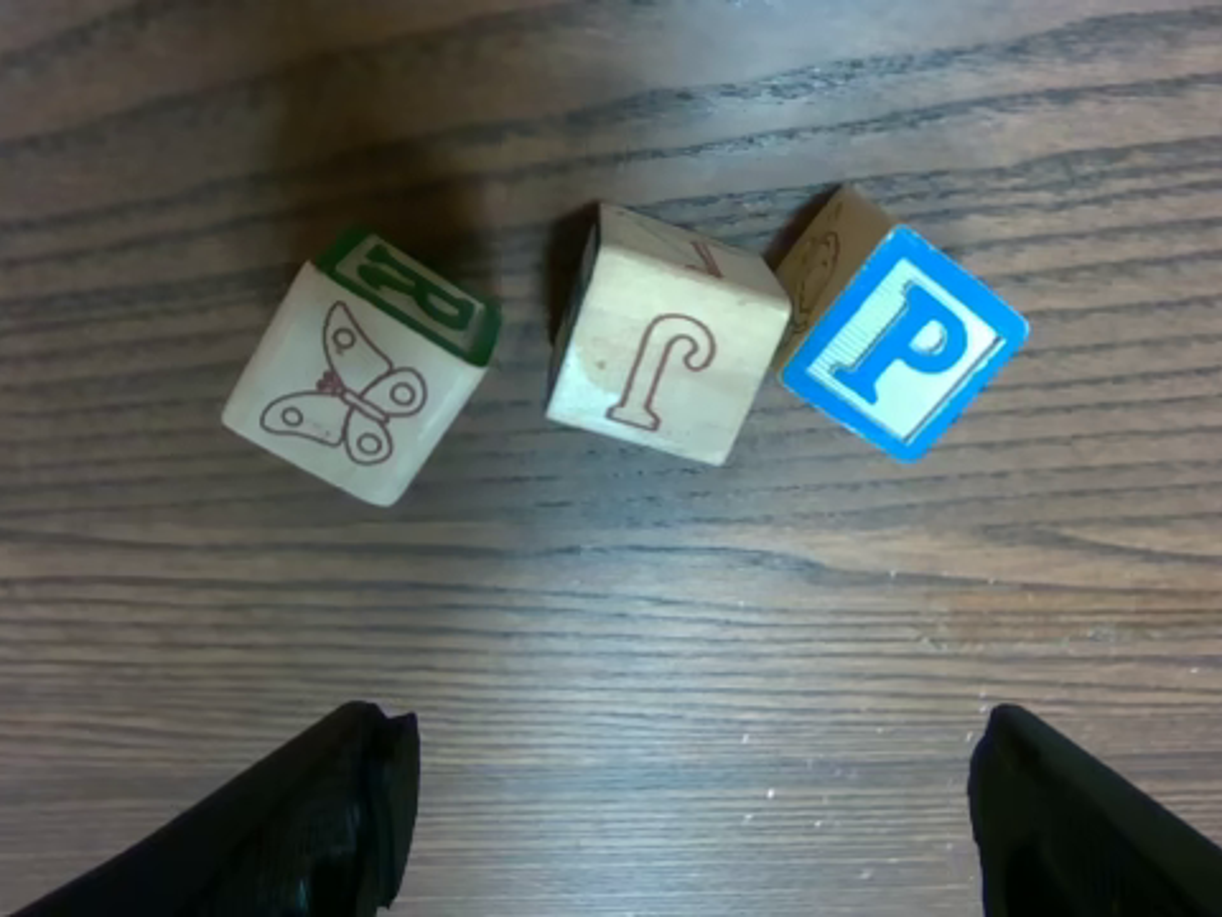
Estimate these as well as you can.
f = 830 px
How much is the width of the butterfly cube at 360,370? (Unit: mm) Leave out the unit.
29
